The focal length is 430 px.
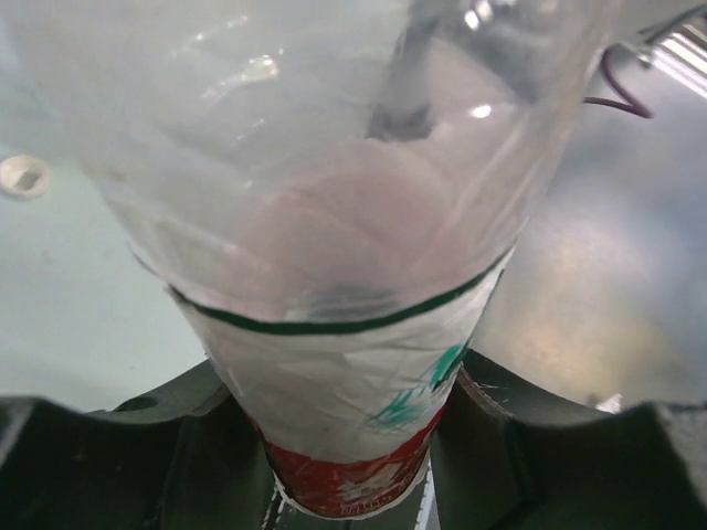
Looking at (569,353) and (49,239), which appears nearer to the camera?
(49,239)

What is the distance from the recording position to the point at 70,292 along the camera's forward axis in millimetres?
325

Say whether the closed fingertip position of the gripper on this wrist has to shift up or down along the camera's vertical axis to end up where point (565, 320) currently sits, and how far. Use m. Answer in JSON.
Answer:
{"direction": "down", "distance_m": 0.039}

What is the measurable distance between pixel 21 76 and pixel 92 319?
204mm

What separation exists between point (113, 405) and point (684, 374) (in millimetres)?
602

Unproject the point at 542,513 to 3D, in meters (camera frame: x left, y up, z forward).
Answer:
(-0.024, -0.032, 0.056)

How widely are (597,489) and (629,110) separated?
0.67 metres

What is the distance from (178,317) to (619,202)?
516mm

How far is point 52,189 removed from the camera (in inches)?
13.16

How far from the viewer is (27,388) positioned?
1.000 feet

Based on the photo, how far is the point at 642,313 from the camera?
0.51 m

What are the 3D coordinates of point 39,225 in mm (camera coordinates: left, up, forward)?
(244, 33, 327)

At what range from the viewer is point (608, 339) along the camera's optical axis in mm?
480

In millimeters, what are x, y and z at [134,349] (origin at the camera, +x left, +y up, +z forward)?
(173, -63, 332)

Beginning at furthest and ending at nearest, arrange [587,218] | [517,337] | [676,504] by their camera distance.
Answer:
[587,218]
[517,337]
[676,504]

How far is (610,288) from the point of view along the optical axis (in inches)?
19.54

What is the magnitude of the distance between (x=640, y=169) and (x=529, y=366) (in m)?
0.32

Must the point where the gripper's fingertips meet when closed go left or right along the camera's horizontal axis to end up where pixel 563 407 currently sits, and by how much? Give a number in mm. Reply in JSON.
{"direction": "right", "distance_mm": 35}

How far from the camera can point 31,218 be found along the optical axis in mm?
326

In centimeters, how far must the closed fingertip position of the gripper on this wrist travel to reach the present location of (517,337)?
34.1

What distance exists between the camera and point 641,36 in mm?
608

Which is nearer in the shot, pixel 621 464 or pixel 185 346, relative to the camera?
pixel 621 464

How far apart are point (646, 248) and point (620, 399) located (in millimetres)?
191

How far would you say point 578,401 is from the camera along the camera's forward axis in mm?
451

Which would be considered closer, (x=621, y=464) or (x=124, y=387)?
(x=621, y=464)

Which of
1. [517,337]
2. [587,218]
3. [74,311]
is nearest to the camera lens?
[74,311]

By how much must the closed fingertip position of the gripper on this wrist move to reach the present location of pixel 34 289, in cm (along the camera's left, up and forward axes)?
(23.8, 0.2, 16.9)
